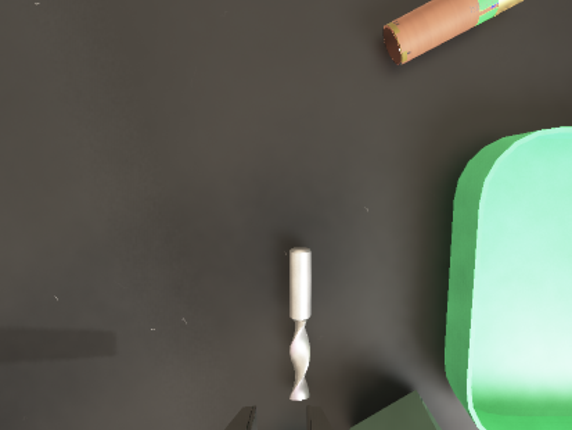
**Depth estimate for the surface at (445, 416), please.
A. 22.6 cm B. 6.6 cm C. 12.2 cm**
A. 22.6 cm

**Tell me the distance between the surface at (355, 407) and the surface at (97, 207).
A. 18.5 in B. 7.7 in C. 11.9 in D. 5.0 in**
B. 7.7 in

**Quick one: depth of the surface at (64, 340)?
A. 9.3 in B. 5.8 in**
A. 9.3 in

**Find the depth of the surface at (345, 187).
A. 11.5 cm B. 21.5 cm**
B. 21.5 cm

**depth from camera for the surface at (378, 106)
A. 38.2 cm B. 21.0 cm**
B. 21.0 cm

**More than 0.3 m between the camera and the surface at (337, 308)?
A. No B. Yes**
A. No

